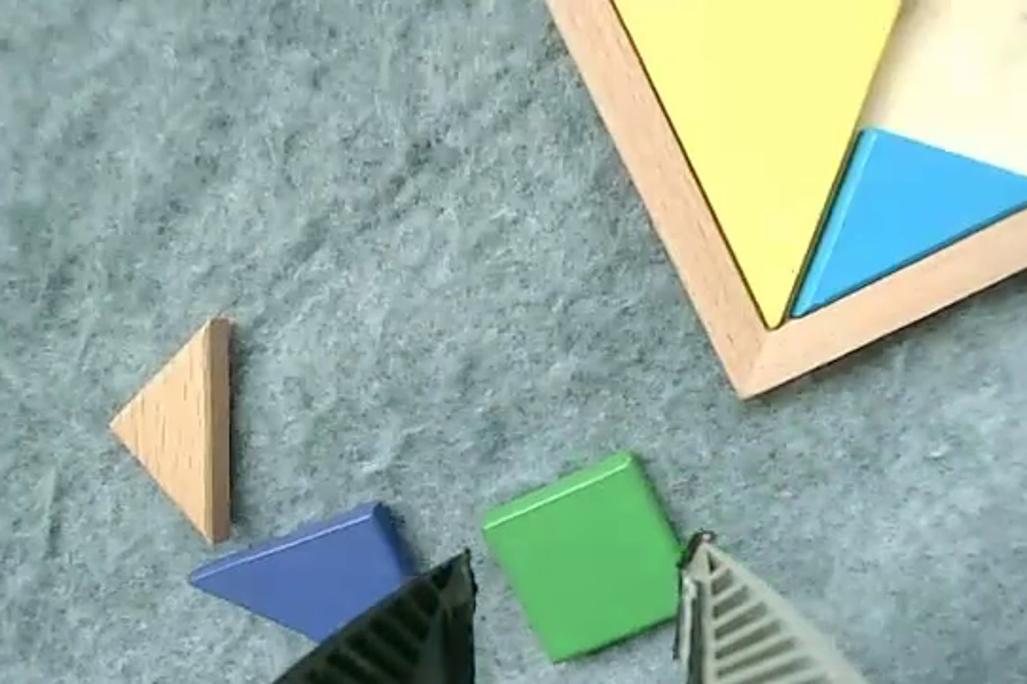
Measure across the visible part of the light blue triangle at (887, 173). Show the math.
Actual span ≈ 2.4 cm
Edges: (866, 130), (926, 254)
Apparent span = sqrt((926 - 866)^2 + (254 - 130)^2) = 138 px
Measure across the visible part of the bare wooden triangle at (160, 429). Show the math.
Actual span ≈ 2.6 cm
Edges: (110, 429), (230, 431)
Apparent span = sqrt((230 - 110)^2 + (431 - 429)^2) = 120 px
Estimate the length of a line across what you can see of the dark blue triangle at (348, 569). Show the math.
Actual span ≈ 3.9 cm
Edges: (244, 608), (408, 548)
Apparent span = sqrt((408 - 244)^2 + (608 - 548)^2) = 175 px
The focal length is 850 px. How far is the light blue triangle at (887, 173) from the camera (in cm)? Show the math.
Distance from the camera = focal length * actual span / apparent span = 850 * 2.4 / 138 = 14.8 cm
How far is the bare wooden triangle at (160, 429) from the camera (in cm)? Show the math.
Distance from the camera = focal length * actual span / apparent span = 850 * 2.6 / 120 = 18.4 cm
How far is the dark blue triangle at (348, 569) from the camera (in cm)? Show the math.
Distance from the camera = focal length * actual span / apparent span = 850 * 3.9 / 175 = 18.9 cm
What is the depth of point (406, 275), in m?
0.172
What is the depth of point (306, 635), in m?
0.191
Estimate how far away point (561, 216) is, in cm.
16.5
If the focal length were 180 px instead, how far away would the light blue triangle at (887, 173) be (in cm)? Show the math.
Distance from the camera = focal length * actual span / apparent span = 180 * 2.4 / 138 = 3.1 cm
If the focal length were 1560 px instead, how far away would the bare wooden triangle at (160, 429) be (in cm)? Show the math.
Distance from the camera = focal length * actual span / apparent span = 1560 * 2.6 / 120 = 33.8 cm
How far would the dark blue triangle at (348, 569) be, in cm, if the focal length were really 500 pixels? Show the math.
Distance from the camera = focal length * actual span / apparent span = 500 * 3.9 / 175 = 11.1 cm
